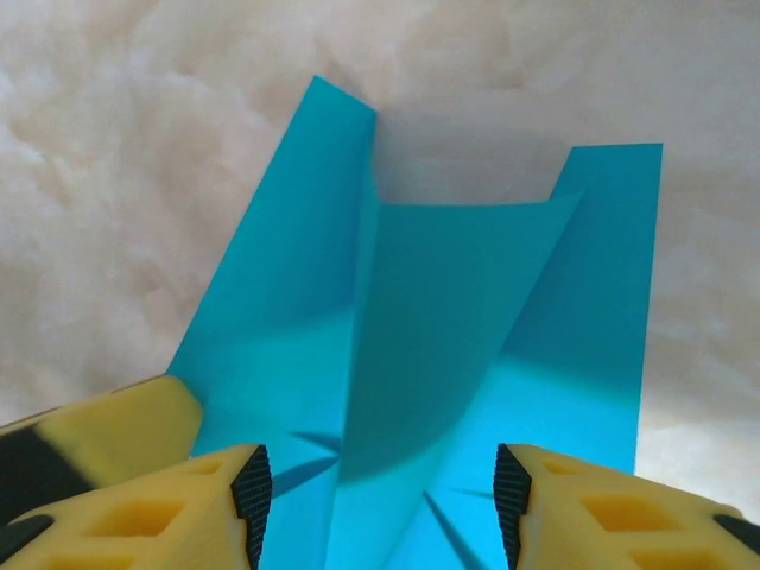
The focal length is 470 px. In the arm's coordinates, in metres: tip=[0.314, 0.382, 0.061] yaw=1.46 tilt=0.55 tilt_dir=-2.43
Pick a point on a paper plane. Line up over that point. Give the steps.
Paper plane: at (453, 297)
Spot straight below the gripper: (442, 405)
Gap right in the image ≈ 0.003 m
Gap up in the image ≈ 0.030 m
Image right, in the arm's axes = (cos(yaw), sin(yaw)) = (cos(1.46), sin(1.46)) = (0.111, 0.994)
Image up, in the arm's axes = (-sin(yaw), cos(yaw)) = (-0.994, 0.111)
Move = gap right × image right + gap up × image up = 0.003 × (0.111, 0.994) + 0.030 × (-0.994, 0.111) = (-0.029, 0.006) m
Goal = tip + move = (0.314, 0.382) + (-0.029, 0.006) = (0.285, 0.388) m
Distance to move = √((-0.029)² + 0.006²) = 0.030 m
Lined up before the move (within 0.02 m)? 0.030 ≥ 0.02, so no
